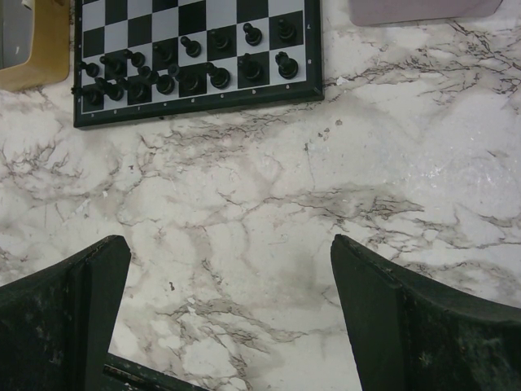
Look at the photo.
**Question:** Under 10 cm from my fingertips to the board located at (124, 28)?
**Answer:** no

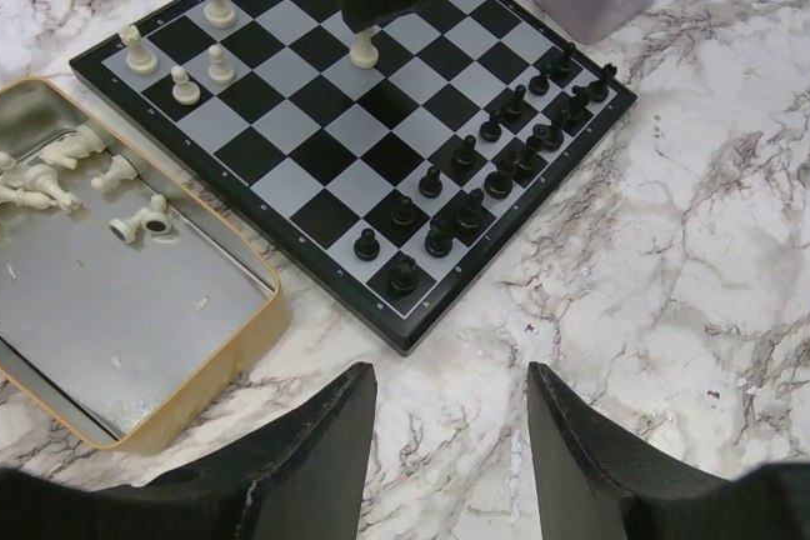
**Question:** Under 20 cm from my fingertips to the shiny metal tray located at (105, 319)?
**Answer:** no

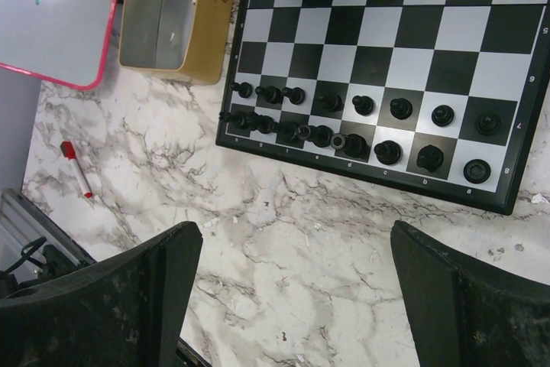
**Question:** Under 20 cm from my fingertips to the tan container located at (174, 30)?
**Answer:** no

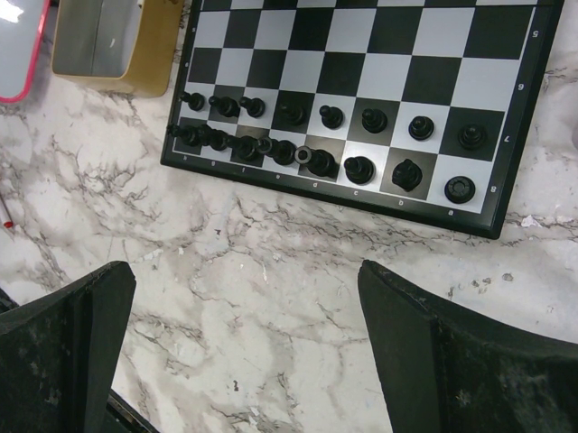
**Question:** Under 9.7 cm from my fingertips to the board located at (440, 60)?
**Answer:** no

